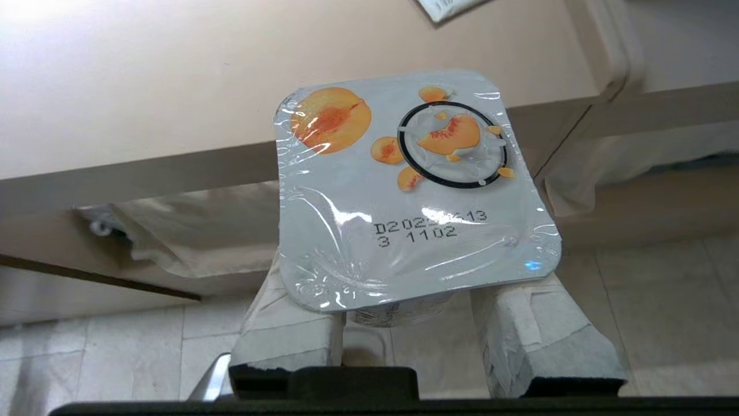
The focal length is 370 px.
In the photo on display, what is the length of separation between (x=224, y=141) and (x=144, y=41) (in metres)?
0.161

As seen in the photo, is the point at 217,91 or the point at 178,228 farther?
the point at 178,228

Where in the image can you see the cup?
(413, 190)

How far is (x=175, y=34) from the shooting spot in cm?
38.5

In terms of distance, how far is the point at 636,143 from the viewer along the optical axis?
2.166 ft

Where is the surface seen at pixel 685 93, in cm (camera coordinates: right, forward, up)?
(27.7, 32.6, 10.2)

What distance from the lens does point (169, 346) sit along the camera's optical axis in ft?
3.737

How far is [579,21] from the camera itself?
0.329 m

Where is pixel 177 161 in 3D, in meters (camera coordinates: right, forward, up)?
(-0.180, 0.350, 0.045)

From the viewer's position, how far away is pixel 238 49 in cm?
37.0

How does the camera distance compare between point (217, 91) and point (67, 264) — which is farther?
point (67, 264)

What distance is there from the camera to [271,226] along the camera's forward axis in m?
0.783

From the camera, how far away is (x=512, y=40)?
1.120ft

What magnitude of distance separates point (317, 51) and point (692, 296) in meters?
1.291

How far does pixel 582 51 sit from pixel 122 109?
16.88 inches

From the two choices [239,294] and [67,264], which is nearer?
[67,264]

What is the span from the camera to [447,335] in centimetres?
108.1

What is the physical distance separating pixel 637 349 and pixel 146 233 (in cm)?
131.7
